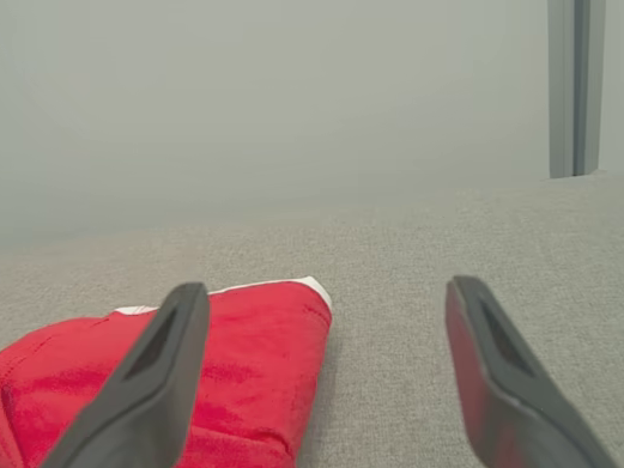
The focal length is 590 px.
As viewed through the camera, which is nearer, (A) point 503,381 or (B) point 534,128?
(A) point 503,381

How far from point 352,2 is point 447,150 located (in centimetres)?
22.2

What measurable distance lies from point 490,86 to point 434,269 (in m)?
0.444

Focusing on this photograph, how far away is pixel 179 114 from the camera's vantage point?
2.636 feet

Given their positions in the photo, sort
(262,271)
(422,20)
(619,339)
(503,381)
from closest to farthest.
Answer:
(503,381) → (619,339) → (262,271) → (422,20)

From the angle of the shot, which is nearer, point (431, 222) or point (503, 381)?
point (503, 381)

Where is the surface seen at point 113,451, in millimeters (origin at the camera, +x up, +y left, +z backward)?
(-26, 24, -71)

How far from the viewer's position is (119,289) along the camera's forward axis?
429 millimetres

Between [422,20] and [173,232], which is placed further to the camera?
[422,20]

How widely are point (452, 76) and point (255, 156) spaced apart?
0.278 metres

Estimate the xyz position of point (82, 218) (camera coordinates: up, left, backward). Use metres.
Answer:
(0.023, 0.345, -0.895)

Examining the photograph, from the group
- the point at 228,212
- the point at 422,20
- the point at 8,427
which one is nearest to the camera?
the point at 8,427

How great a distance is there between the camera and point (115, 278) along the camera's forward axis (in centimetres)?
44.7

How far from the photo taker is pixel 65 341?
0.276 m

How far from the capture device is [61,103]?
2.671ft

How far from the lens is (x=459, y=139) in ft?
2.546

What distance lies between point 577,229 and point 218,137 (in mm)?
531

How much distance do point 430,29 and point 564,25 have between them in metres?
0.157

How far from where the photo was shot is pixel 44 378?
0.831 ft

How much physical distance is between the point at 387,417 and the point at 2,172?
797mm

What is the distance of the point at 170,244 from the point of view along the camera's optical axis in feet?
1.617

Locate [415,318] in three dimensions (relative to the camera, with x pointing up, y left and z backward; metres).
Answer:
(-0.048, -0.057, -0.329)

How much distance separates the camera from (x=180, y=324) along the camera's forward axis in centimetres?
9.2
